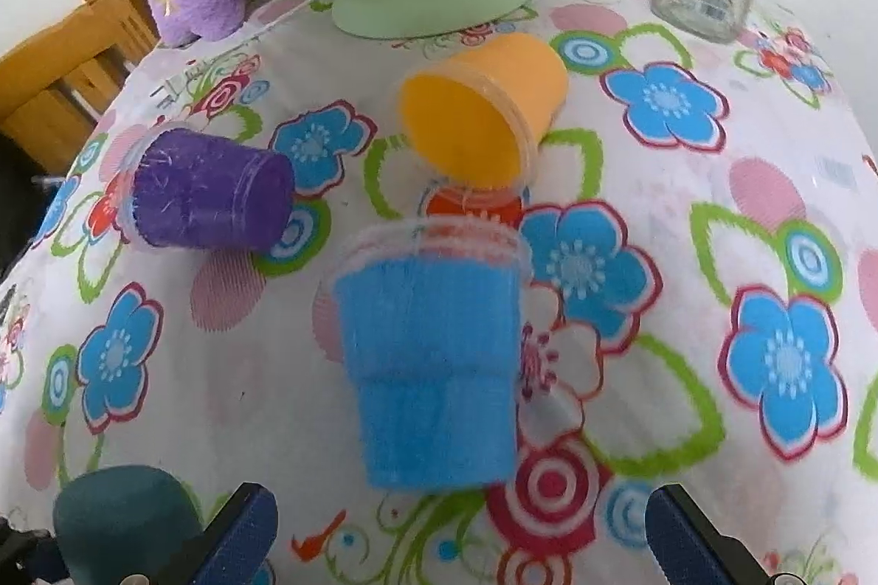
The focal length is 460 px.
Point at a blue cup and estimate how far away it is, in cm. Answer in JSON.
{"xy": [429, 293], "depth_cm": 13.6}
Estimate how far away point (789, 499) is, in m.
0.159
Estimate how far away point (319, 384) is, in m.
0.202
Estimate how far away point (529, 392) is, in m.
0.189
